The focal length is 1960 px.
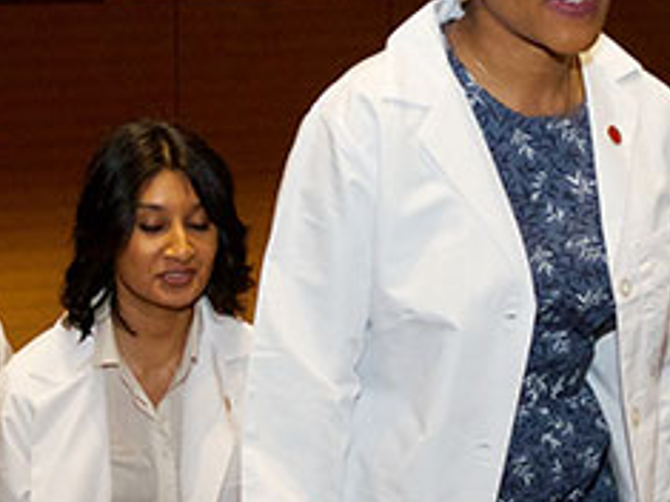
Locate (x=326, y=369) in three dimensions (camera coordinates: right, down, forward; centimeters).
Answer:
(-1, 14, 233)

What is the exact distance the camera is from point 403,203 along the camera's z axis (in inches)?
92.2

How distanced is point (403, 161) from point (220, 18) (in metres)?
5.00

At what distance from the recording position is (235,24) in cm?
731

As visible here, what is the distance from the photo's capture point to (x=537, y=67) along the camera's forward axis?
97.9 inches

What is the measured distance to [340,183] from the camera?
92.1 inches

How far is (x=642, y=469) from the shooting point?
8.01 feet

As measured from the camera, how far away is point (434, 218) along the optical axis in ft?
7.71

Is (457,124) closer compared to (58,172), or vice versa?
(457,124)

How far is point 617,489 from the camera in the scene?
8.16 feet

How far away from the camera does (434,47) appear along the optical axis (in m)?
2.45

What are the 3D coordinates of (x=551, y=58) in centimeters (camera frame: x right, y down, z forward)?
(28, -25, 250)

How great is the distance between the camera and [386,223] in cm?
235

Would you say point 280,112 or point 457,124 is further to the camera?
point 280,112

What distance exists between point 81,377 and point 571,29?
1038mm

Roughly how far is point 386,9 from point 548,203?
517cm

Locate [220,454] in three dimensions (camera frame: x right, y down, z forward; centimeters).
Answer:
(-17, 31, 302)

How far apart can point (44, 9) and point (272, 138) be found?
105 centimetres

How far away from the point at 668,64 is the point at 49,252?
2.69 meters

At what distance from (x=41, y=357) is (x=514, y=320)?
3.11ft
